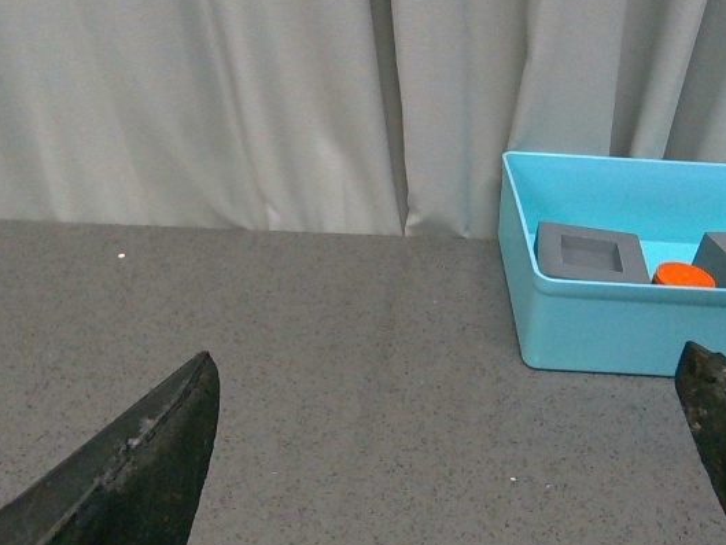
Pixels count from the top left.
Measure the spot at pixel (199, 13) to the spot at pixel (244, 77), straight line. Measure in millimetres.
71 mm.

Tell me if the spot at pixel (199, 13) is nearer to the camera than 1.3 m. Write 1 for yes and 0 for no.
1

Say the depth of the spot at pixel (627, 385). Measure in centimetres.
44.9 cm.

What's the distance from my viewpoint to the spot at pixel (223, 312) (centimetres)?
53.1 cm.

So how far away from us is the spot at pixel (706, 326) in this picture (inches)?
16.1 in.

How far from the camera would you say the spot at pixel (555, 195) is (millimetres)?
611 mm.

